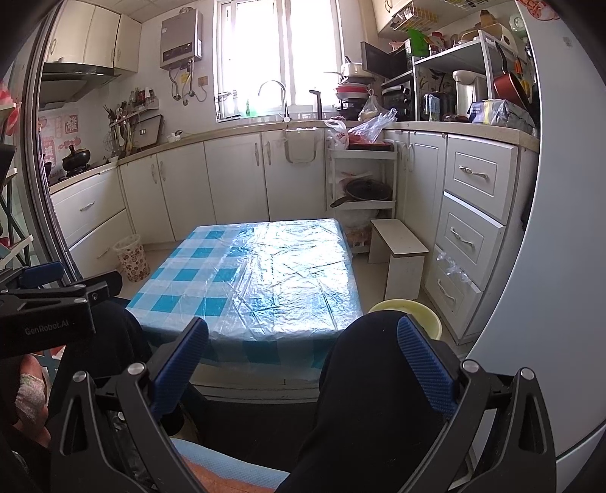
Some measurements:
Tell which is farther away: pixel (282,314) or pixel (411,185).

Pixel (411,185)

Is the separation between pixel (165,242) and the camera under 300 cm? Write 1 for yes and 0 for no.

1

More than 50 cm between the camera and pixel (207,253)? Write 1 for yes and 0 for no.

1

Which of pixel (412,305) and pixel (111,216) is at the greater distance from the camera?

Pixel (111,216)

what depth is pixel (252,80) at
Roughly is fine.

Approx. 152 cm

